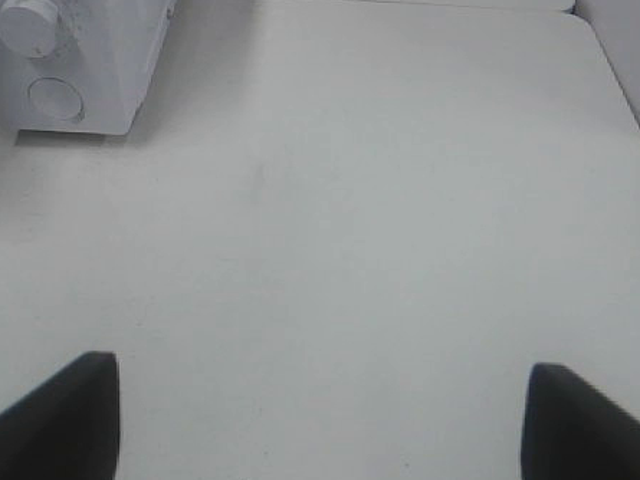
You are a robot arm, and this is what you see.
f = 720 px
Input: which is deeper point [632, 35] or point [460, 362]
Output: point [632, 35]
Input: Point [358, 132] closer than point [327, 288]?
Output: No.
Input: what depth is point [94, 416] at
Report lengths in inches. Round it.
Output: 4
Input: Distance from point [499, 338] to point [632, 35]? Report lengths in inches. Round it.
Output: 13
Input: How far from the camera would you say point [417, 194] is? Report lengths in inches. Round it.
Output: 20
